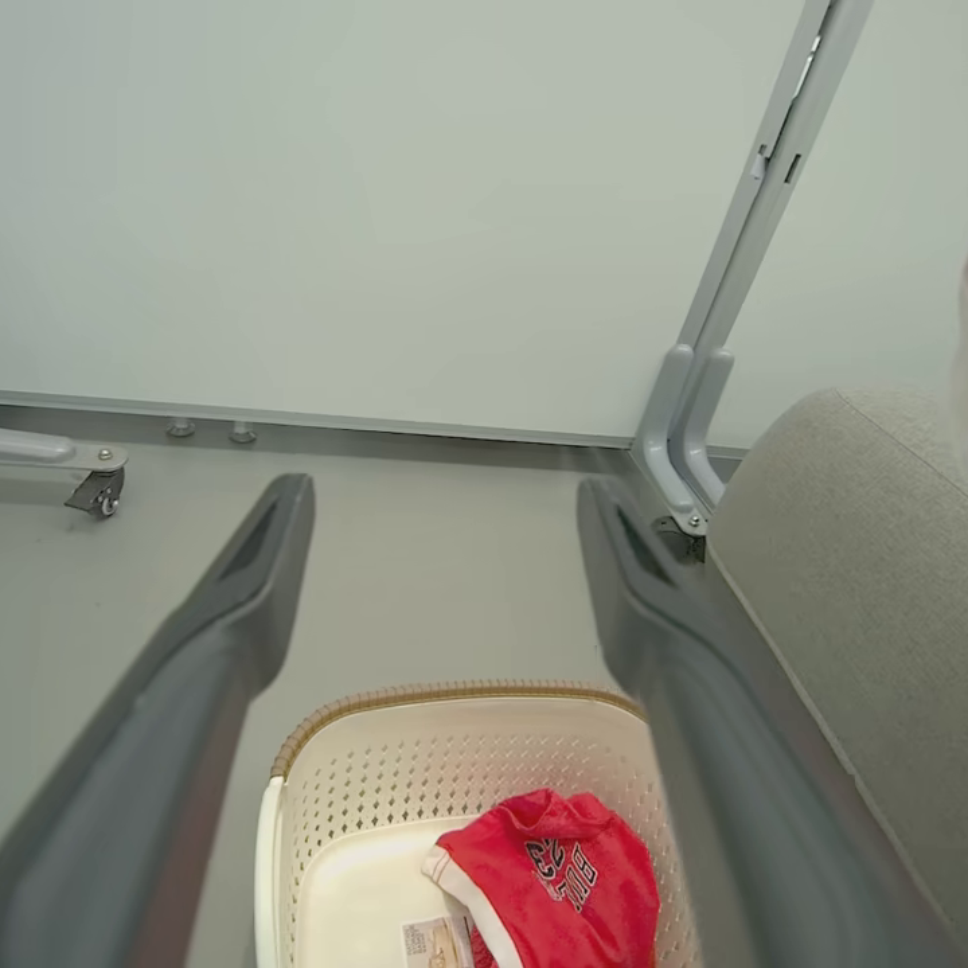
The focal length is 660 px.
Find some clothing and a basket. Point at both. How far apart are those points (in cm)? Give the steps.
Clothing: at (541, 865), depth ≈ 47.6 cm
Basket: at (404, 761), depth ≈ 49.8 cm
Offset across the image ≈ 12.1 cm
Depth offset = 49.8 - 47.6 = 2.2 cm
Distance = √(offset across the image² + depth offset²) = √(12.1² + 2.2²) = 12.3 cm
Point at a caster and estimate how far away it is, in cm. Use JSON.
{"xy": [93, 499], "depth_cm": 75.0}
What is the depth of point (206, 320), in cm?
81.1
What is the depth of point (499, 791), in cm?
53.4
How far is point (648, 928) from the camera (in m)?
0.436
